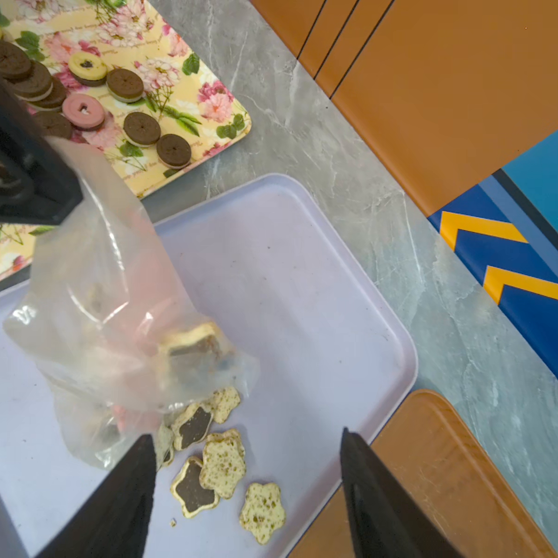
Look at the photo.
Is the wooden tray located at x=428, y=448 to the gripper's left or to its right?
Right
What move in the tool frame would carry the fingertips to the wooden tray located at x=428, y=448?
Right: 150 mm, down: 155 mm and forward: 113 mm
